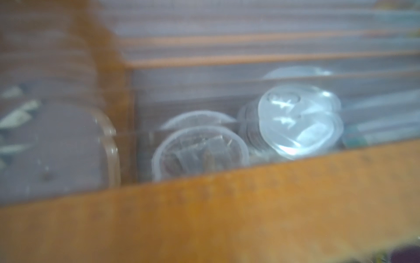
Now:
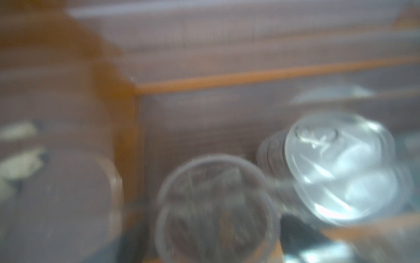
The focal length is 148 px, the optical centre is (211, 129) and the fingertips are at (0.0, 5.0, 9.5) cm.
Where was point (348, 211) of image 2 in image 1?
[298, 147]
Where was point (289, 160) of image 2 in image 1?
[261, 115]
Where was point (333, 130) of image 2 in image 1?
[296, 96]
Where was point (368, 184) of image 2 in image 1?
[315, 130]
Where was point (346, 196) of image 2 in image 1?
[298, 138]
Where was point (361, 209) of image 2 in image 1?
[307, 146]
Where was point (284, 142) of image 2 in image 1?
[258, 103]
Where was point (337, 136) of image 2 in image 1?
[299, 100]
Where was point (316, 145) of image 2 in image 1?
[283, 106]
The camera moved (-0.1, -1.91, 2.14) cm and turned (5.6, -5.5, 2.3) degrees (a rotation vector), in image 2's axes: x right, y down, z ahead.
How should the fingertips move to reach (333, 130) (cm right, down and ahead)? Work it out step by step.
Same point in image 1: (296, 96)
Lens distortion: small, but non-square pixels can throw off triangulation
Estimated depth ≈ 10.1 cm
Right of the camera = (x - centre x) * depth / focal length = (333 - 211) * 10.1 / 148 = 8.3 cm
Down from the camera = (y - centre y) * depth / focal length = (130 - 129) * 10.1 / 148 = 0.1 cm
Offset = (right, down, depth) - fingertips = (8.3, 0.1, 10.1) - (0.0, 5.0, 9.5) = (8.3, -4.9, 0.6) cm
Would the fingertips close on that exact spot? no
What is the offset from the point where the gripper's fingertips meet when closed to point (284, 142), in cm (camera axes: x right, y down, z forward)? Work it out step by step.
Same point in image 1: (258, 103)
Lens distortion: small, but non-square pixels can throw off triangulation
Estimated depth ≈ 9.8 cm
Right of the camera = (x - centre x) * depth / focal length = (284 - 211) * 9.8 / 148 = 4.8 cm
Down from the camera = (y - centre y) * depth / focal length = (142 - 129) * 9.8 / 148 = 0.9 cm
Offset = (right, down, depth) - fingertips = (4.8, 0.9, 9.8) - (0.0, 5.0, 9.5) = (4.8, -4.1, 0.3) cm
Would the fingertips close on that exact spot? no
